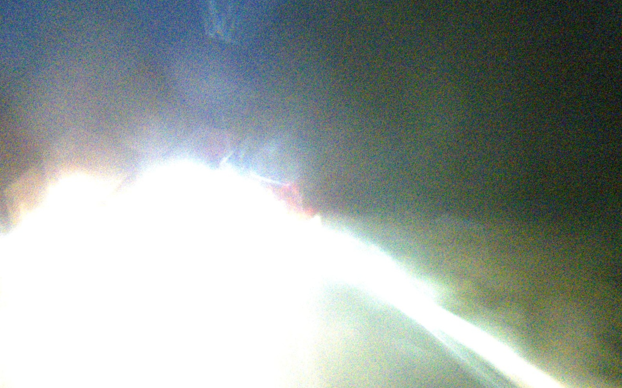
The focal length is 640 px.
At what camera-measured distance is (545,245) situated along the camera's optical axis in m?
16.8

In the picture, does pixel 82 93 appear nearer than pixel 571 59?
No

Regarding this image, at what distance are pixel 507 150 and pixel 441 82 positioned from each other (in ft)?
11.4

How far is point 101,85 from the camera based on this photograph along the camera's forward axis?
4130 centimetres

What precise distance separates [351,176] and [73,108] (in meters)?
19.9

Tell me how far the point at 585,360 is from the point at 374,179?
37.2 meters

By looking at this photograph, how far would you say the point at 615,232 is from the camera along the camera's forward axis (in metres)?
13.8

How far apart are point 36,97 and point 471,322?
3619cm

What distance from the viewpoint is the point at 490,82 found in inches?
802

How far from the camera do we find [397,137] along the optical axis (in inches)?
1316

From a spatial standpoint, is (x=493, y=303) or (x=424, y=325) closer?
(x=424, y=325)

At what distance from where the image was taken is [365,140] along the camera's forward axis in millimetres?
49500

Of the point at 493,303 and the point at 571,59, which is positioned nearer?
the point at 493,303

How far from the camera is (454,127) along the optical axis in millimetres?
29729

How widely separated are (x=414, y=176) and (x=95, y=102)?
22.2 m

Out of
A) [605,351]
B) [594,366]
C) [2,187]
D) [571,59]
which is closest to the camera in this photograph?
[594,366]

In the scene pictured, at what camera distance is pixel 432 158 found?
2920cm

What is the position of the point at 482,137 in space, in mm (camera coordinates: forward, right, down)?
(24240, 6451, -2013)

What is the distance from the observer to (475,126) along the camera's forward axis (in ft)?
77.1

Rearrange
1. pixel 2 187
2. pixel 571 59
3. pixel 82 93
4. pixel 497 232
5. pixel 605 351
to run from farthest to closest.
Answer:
pixel 82 93, pixel 497 232, pixel 571 59, pixel 2 187, pixel 605 351

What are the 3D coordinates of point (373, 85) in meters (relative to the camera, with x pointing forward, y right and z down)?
(28.04, 2.72, -4.51)

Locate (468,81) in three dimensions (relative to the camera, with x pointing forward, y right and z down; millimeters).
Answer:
(23872, 5816, -3972)

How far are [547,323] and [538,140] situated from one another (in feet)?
34.1
